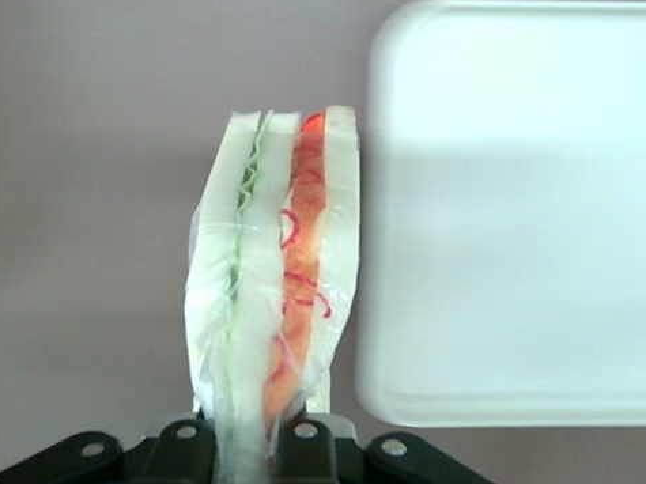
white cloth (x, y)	No white cloth in view
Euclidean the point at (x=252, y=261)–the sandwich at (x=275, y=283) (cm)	0.8
